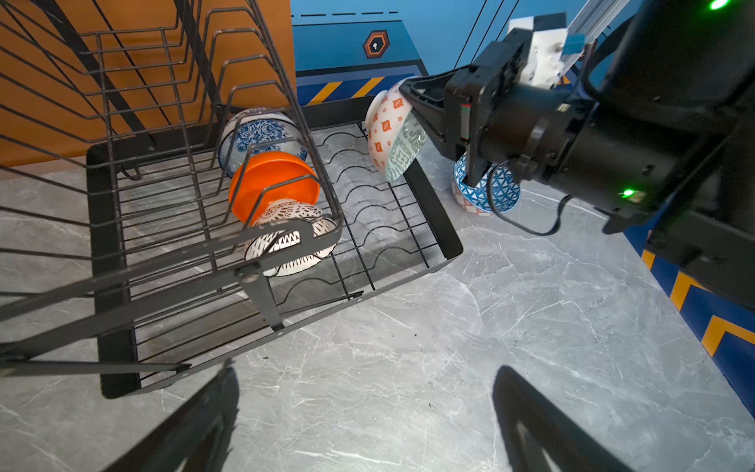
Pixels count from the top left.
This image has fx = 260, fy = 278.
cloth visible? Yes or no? no
Locate a blue-white floral bowl and estimate the distance from the camera (inches). [262, 135], 13 inches
Do we move right or left to line up with the plain orange bowl at [271, 179]? left
